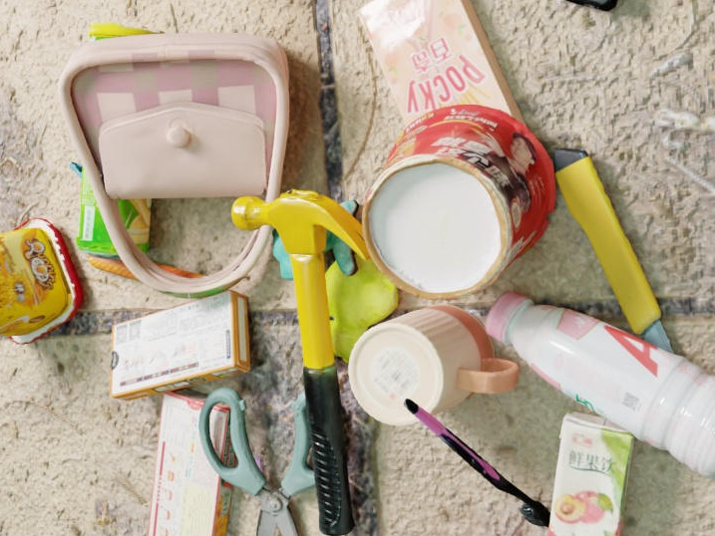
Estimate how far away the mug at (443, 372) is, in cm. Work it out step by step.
Edges: (351, 388), (490, 340)
True span parallel to the image plane ≈ 11.5 cm
Span in pixels = √((490 - 351)² + (388 - 340)²) = 147 px
Focal length ≈ 920 px
Depth = focal length × true span / span in pixels = 920 × 11.5 / 147 = 72.0 cm
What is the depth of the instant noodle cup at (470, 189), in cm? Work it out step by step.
Edges: (457, 104), (457, 298)
True span parallel to the image plane ≈ 14.4 cm
Span in pixels = 298 - 104 = 194 px
Depth = focal length × true span / span in pixels = 920 × 14.4 / 194 = 68.3 cm
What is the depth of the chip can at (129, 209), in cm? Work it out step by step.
Edges: (111, 22), (109, 259)
True span parallel to the image plane ≈ 22.8 cm
Span in pixels = √((111 - 109)² + (259 - 22)²) = 237 px
Depth = focal length × true span / span in pixels = 920 × 22.8 / 237 = 88.5 cm
